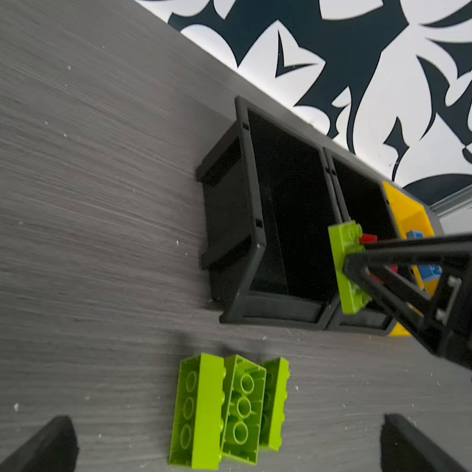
<question>From which side of the photo should a sideways-moving cover start so that the lime green lego near (277,366) stays visible longer than the lime green plastic brick near (192,447), left or right?
(A) right
(B) left</question>
<answer>B</answer>
<question>A curtain drawn sideways across the camera's view hides the lime green plastic brick near (192,447) sooner than the lime green lego near (277,366). Was it drawn from the right or left?
(A) left
(B) right</question>
<answer>A</answer>
